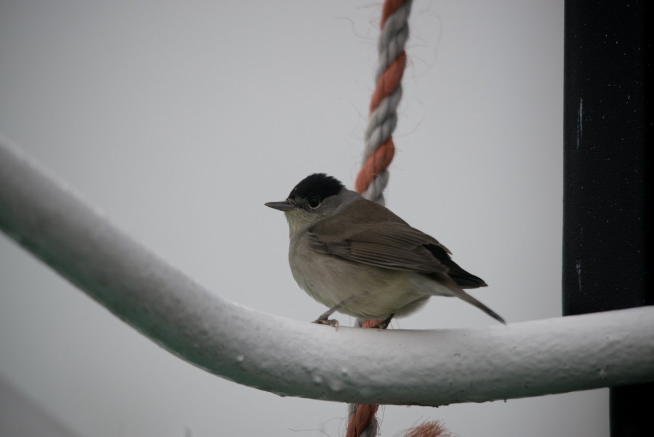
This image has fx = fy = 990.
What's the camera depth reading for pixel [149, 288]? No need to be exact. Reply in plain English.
Approximately 31cm.
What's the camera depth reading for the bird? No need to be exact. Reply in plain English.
Approximately 45cm.
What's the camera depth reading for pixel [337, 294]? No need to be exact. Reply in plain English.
Approximately 45cm.
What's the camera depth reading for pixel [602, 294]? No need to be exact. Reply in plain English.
Approximately 42cm.
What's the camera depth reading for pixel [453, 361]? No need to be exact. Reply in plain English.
Approximately 38cm.
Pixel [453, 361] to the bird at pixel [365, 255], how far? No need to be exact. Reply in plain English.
9cm or so.
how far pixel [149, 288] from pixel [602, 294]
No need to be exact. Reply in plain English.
About 21cm apart.
